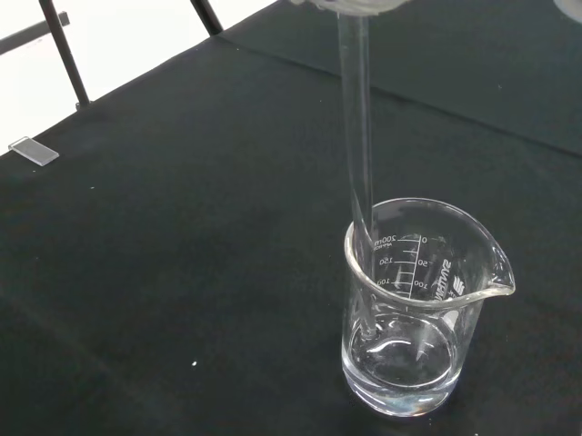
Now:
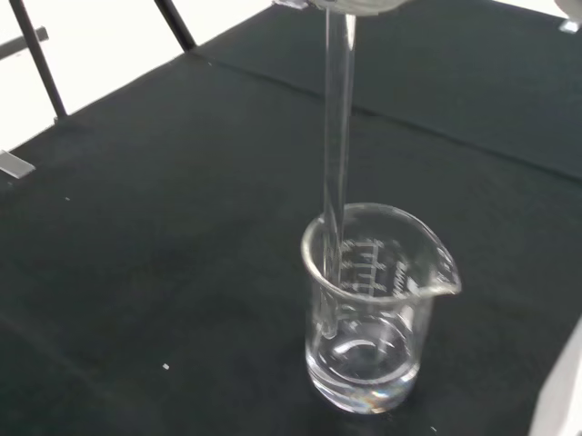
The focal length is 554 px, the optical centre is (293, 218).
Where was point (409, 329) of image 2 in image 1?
[453, 331]
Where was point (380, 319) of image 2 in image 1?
[422, 320]
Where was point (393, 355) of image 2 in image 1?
[435, 359]
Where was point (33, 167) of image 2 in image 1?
[57, 154]
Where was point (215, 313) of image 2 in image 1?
[245, 308]
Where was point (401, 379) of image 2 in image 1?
[443, 383]
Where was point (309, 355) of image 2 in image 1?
[345, 355]
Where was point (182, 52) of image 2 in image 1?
[208, 36]
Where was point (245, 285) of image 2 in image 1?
[276, 279]
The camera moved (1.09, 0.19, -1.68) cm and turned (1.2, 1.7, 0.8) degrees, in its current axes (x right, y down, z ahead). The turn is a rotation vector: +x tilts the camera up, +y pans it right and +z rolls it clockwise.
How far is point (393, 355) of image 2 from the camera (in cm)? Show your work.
In image 1: (435, 359)
Lens distortion: small
Corrected for the turn = (435, 359) rotated by (-1.2, -1.7, -0.8) degrees = (420, 368)
Parallax in x = 420 - 393 = 27 px
Pixels from centre = 420 - 293 = 127 px
Depth = (focal length * move right - pixels from centre * move ahead) / parallax = (554 * 1.09 - 127 * (-1.68)) / 27 = (603.86 - (-213.36)) / 27 = 817.22 / 27 = 30.3 cm
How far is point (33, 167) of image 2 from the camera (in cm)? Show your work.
In image 1: (57, 154)
Lens distortion: small
Corrected for the turn = (57, 154) rotated by (-1.2, -1.7, -0.8) degrees = (37, 168)
Parallax in x = 37 - 33 = 4 px, too small to triangulate
Depth: about 47.7 cm
